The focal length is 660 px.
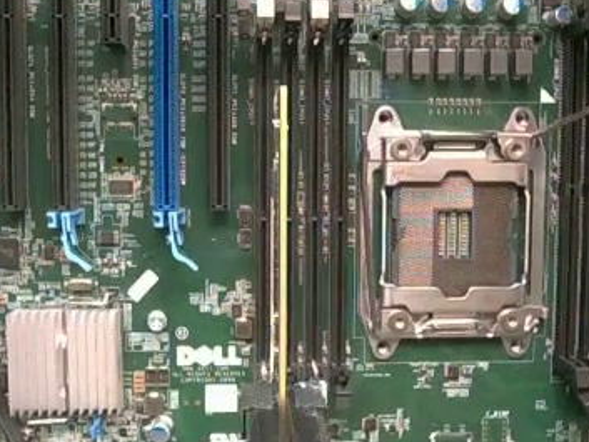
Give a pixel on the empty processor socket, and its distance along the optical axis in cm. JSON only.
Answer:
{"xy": [453, 227], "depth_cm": 27.3}

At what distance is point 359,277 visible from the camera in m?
0.27

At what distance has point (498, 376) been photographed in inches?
11.13

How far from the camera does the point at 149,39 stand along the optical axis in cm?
25.7

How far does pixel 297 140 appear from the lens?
264mm

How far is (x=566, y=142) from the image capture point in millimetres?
270

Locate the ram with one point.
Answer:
[282,234]

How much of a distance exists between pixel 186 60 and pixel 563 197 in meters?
0.16

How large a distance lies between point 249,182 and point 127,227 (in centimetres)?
5.3

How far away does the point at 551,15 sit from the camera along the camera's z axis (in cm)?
26.7

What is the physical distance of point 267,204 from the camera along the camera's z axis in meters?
0.27

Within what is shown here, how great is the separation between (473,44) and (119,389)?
0.20 m

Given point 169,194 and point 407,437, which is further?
point 407,437

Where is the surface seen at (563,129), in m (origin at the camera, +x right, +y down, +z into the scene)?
(0.109, -0.038, 0.274)

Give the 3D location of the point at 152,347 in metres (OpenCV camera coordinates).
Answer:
(-0.059, 0.052, 0.269)

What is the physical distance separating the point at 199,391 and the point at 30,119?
0.13 meters

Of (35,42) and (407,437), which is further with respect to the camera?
(407,437)

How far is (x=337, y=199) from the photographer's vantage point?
0.27 meters
